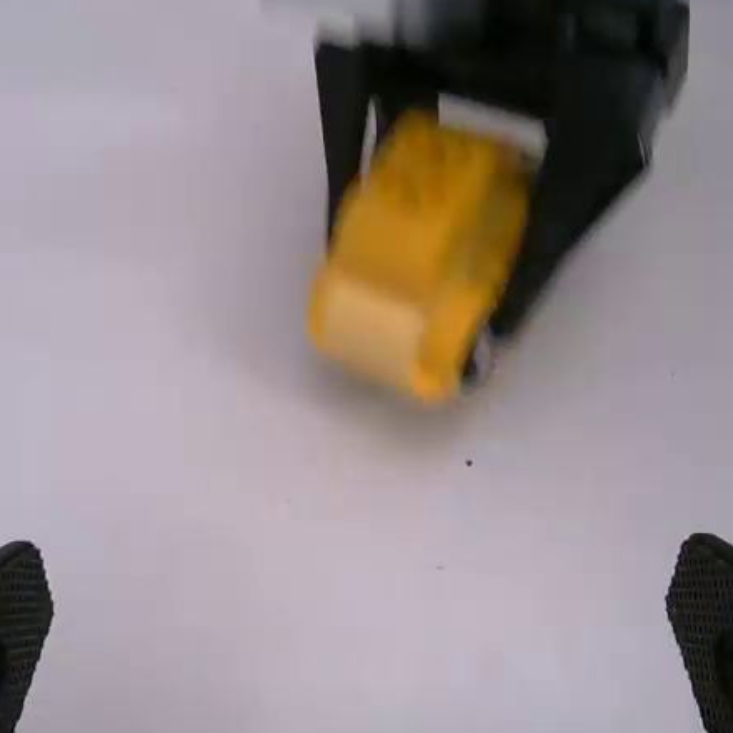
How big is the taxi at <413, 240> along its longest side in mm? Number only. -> 81
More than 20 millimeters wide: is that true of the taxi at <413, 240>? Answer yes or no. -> Yes
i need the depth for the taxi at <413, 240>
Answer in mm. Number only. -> 185
